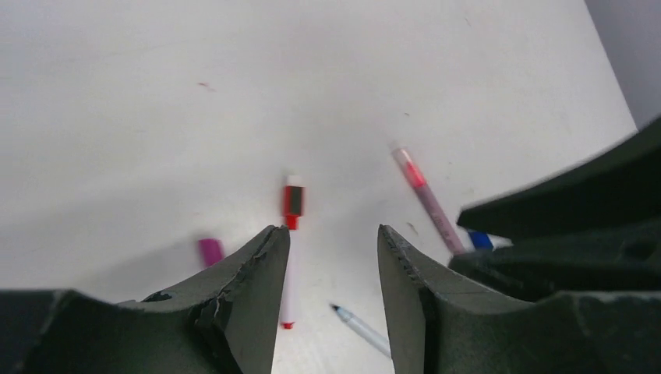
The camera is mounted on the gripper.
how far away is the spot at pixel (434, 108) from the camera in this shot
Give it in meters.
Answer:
around 0.353 meters
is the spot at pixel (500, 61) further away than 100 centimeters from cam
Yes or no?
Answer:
no
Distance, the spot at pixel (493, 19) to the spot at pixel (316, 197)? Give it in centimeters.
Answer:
around 33.9 centimeters
